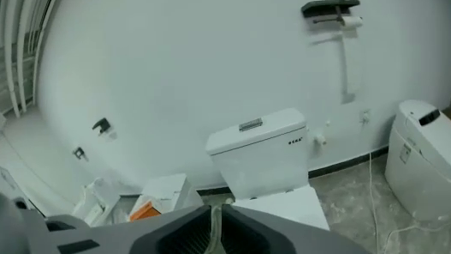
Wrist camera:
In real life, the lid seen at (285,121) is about 36 cm long.
